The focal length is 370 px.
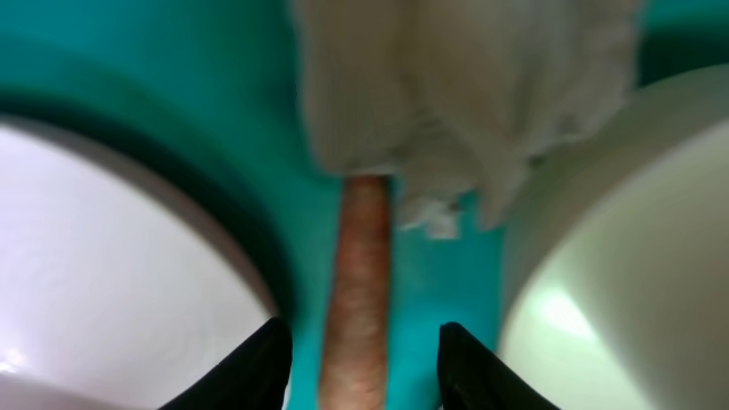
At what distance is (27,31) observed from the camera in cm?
10.4

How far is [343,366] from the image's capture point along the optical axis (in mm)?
135

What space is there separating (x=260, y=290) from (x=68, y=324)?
4.08 inches

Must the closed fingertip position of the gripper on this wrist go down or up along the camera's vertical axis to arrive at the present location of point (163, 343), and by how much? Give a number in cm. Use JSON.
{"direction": "down", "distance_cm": 2.9}

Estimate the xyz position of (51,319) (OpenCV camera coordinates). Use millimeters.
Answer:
(-143, 52, 166)

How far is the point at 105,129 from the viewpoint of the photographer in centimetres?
11.7

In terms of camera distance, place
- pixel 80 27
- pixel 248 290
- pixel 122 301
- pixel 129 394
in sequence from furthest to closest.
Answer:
pixel 129 394 > pixel 122 301 > pixel 248 290 > pixel 80 27

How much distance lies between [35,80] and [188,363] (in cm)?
12.9

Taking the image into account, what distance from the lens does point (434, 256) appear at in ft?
0.43

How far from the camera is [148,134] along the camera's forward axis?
11.6 cm

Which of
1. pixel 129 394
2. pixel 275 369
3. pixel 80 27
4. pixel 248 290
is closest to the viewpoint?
pixel 275 369

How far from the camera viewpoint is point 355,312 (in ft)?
0.41

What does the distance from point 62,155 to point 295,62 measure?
0.254 feet

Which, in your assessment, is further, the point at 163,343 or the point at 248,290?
the point at 163,343

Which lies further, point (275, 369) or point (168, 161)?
point (168, 161)

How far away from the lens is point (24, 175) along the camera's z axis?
0.389 feet

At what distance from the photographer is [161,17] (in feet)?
0.32

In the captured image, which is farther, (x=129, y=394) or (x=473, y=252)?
(x=129, y=394)

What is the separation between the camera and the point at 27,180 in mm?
120

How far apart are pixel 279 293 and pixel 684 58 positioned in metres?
0.14

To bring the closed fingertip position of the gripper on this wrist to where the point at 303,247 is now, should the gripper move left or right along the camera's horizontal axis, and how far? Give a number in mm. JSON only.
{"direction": "left", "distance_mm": 22}

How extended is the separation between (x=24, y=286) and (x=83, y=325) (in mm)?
28

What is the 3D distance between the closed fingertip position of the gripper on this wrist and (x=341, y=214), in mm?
40

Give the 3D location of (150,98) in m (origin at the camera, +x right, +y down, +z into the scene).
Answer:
(-0.065, -0.032, 0.110)

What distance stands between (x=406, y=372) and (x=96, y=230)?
0.14 meters

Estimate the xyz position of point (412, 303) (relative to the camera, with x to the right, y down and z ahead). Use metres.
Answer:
(0.018, 0.038, 0.143)

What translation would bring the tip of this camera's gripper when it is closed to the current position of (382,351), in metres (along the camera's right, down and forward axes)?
(0.007, 0.020, 0.041)
